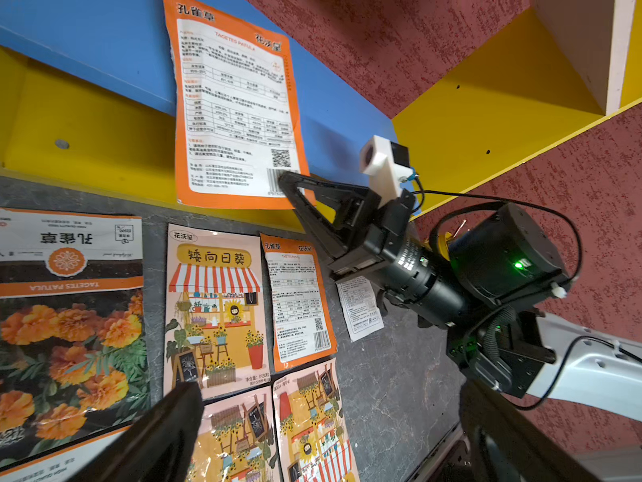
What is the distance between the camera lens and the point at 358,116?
0.431 meters

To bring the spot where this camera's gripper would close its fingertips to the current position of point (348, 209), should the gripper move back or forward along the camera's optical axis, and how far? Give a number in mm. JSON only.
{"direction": "forward", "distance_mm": 144}

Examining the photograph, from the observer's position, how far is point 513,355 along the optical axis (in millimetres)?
227

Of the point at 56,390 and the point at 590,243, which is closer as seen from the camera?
the point at 56,390

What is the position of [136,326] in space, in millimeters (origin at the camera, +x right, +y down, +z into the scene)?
(-169, 74, 256)

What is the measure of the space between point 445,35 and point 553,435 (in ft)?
2.893

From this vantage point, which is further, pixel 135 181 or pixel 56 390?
pixel 135 181

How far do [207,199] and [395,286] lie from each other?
16.4 centimetres

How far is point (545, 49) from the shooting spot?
369 mm

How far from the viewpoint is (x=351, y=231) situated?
0.724ft

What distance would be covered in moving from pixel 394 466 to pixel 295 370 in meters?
0.225

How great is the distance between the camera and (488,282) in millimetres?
209

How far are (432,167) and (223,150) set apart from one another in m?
0.383

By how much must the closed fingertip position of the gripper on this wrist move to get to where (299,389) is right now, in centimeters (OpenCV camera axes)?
(-2.9, 12.8, 25.2)

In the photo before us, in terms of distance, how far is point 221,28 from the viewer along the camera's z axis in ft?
0.804

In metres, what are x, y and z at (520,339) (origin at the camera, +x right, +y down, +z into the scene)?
(0.180, 0.083, 0.238)

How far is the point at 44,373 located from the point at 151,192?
0.563 feet

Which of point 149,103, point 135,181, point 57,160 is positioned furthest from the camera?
point 135,181

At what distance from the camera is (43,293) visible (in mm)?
223

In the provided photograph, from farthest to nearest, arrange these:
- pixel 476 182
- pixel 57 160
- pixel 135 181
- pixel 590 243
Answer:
pixel 590 243 > pixel 476 182 > pixel 135 181 > pixel 57 160

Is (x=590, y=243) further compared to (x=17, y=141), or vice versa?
(x=590, y=243)

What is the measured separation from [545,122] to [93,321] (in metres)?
0.560

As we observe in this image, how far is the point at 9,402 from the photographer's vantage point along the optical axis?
192mm

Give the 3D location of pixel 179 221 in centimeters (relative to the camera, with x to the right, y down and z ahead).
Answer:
(-16.4, -2.1, 32.3)

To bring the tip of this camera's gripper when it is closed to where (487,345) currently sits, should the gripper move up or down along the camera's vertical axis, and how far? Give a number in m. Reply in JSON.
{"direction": "down", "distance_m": 0.033}

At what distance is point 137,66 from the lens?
18.9 cm

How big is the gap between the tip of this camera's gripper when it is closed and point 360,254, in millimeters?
120
